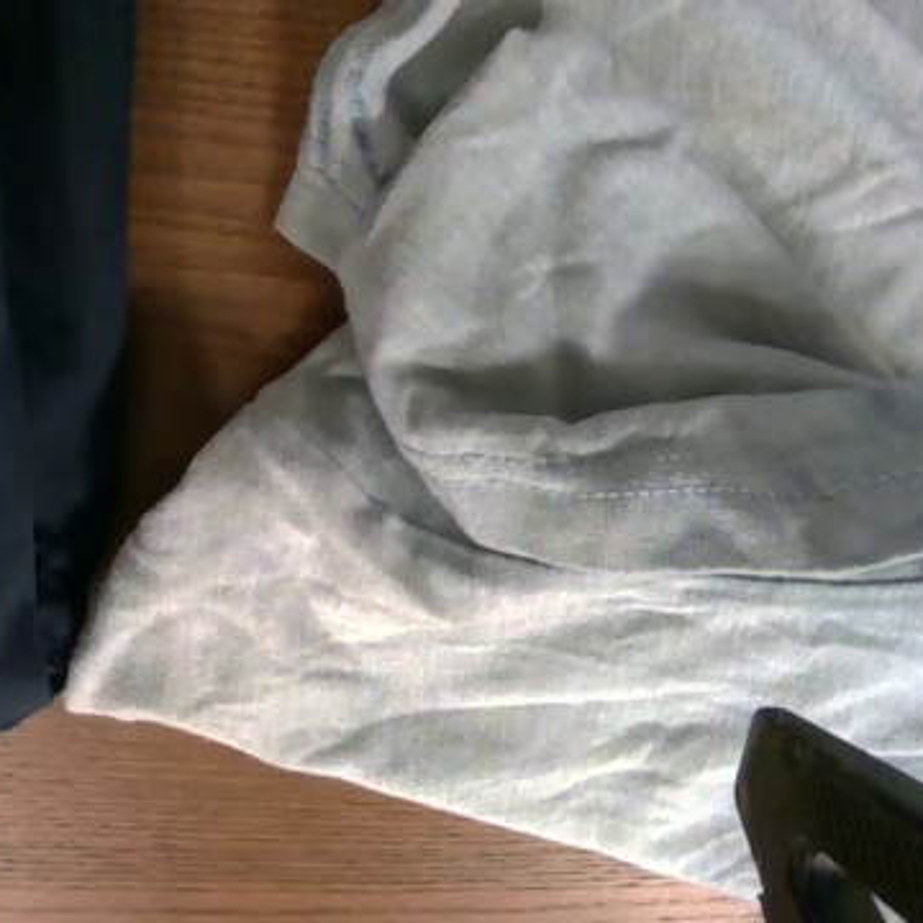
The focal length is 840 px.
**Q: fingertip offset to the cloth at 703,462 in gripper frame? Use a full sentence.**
The gripper-frame move from the fingertips to the cloth at 703,462 is 6.7 cm right, 0.5 cm up and 6.6 cm forward.

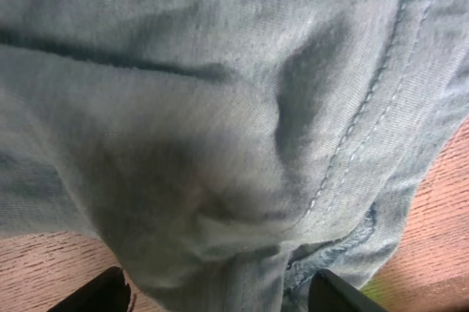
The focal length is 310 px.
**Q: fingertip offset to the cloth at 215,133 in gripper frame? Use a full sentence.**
The gripper-frame move from the fingertips to the cloth is 0.0 cm left, 4.7 cm up and 0.3 cm forward.

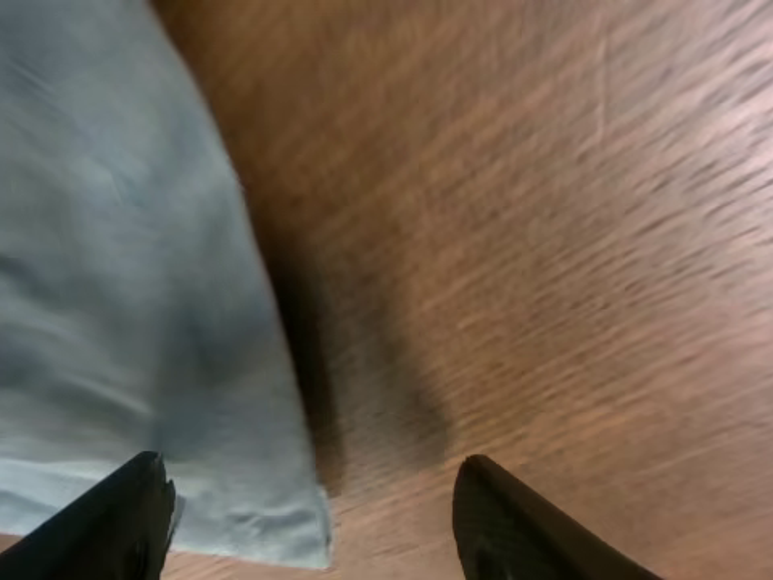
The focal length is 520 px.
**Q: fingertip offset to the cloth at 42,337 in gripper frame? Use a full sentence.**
The gripper-frame move from the fingertips to the cloth is 4.8 cm left, 2.4 cm up and 0.9 cm forward.

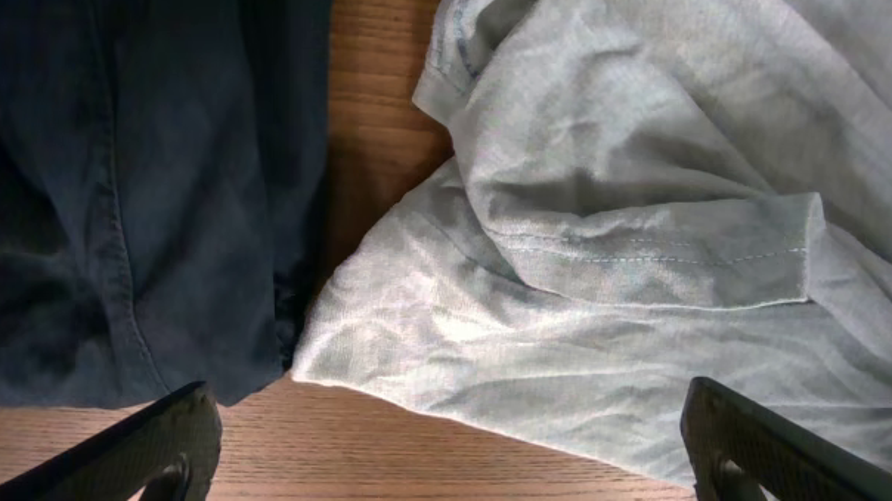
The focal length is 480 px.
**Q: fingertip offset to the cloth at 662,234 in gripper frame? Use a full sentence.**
The gripper-frame move from the fingertips to the cloth at 662,234 is 7.0 cm right, 0.3 cm up and 7.3 cm forward.

